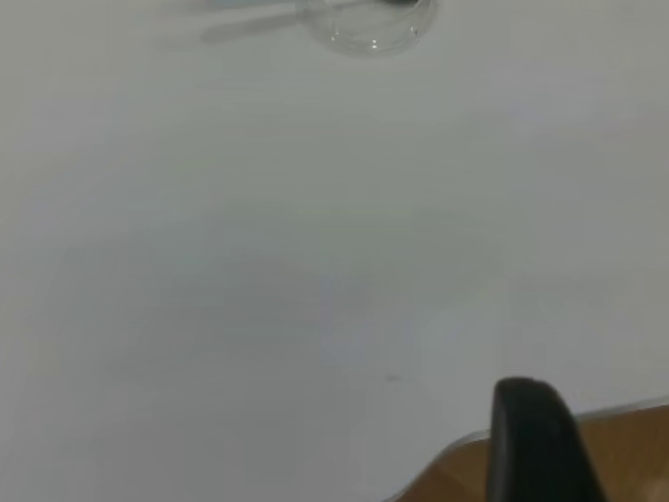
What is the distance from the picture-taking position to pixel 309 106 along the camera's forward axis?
555mm

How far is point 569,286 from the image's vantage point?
515 millimetres

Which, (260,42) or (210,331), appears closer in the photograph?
(210,331)

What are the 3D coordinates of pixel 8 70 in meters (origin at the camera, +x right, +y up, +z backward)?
(-0.199, 0.110, -0.558)

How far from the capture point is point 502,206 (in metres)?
0.533

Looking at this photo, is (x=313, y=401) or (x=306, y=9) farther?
(x=306, y=9)

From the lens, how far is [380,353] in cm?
49.6

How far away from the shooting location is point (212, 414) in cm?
48.0

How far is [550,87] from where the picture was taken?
0.566 m

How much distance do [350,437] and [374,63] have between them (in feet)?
0.766

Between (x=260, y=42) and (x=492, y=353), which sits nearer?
(x=492, y=353)

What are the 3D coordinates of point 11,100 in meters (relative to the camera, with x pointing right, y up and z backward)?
(-0.194, 0.091, -0.550)

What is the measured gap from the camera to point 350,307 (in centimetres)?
50.6

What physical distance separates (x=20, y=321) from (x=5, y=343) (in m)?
0.014

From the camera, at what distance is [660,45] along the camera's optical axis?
1.904 ft

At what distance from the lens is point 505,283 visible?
1.687 ft

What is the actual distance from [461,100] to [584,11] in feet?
0.354

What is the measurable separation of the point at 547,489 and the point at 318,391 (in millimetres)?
395

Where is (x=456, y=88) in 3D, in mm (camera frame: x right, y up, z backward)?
(75, 101, -563)

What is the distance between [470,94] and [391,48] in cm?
5.8

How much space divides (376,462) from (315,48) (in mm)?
258
